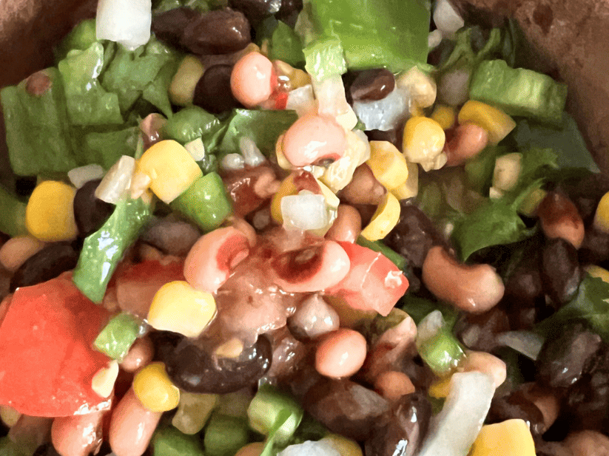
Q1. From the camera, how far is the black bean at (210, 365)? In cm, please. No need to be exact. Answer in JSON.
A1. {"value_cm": 19}

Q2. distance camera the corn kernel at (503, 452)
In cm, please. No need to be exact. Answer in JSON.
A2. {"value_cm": 19}

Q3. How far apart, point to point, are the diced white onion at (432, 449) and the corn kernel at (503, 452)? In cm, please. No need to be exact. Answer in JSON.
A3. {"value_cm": 1}

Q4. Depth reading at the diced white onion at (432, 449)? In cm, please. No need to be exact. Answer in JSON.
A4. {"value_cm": 20}

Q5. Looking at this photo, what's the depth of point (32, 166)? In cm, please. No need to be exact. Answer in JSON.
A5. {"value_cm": 21}

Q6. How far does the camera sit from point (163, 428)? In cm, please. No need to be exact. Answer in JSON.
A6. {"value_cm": 20}

